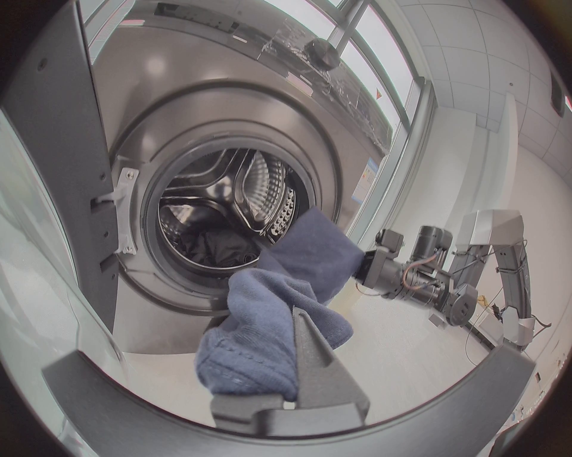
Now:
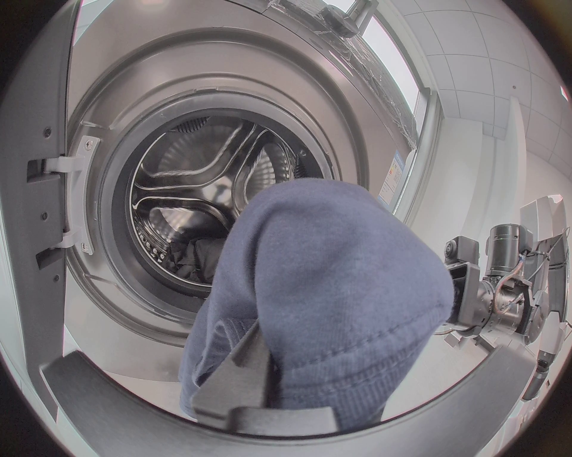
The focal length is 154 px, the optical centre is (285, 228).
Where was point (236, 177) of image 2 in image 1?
[235, 177]
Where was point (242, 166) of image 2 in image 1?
[240, 167]
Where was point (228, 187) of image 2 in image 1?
[228, 185]
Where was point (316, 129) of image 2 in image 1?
[300, 153]
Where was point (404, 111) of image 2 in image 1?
[380, 124]
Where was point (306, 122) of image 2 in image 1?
[292, 150]
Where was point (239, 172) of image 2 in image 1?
[238, 173]
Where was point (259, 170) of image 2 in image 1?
[255, 169]
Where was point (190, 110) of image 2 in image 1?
[210, 151]
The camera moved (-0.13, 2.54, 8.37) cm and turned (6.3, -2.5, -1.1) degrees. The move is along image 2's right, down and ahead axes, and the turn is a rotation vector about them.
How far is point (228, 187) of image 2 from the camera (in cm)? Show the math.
Match in image 1: (228, 185)
Lens distortion: small
Without the rotation = (228, 185) rotated by (-6.3, 2.5, 1.1) degrees = (237, 202)
Shift in y = 202 - 187 = 15 px
Pixels from centre = 202 - 228 = -26 px
Depth = (focal length * move down - pixels from centre * move ahead) / shift = (154 * 2.54 - (-26) * 8.37) / 15 = (391.16 - (-217.62)) / 15 = 608.78 / 15 = 40.6 cm
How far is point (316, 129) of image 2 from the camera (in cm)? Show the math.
Match in image 1: (300, 153)
Lens distortion: too large to triangulate
Estimated depth ~ 16.7 cm
